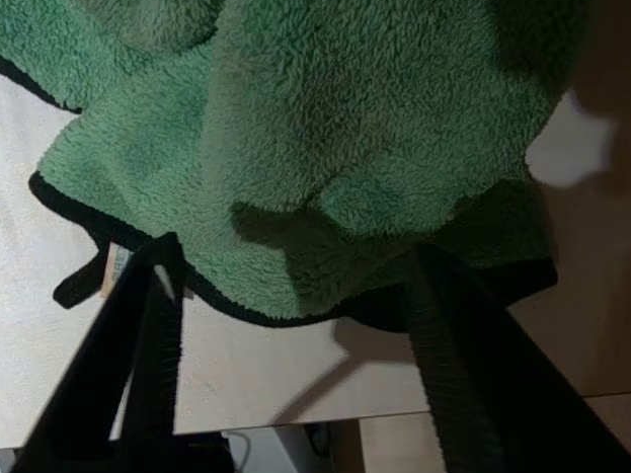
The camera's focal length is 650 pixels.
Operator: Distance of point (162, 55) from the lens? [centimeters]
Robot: Roughly 16.1cm.
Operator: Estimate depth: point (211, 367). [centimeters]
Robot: Roughly 23.5cm.
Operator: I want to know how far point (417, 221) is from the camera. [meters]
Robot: Roughly 0.170m.
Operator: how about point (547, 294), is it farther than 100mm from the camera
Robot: Yes.
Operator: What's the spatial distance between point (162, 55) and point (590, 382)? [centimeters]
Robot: Roughly 17.3cm.
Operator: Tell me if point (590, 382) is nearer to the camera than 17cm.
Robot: No.
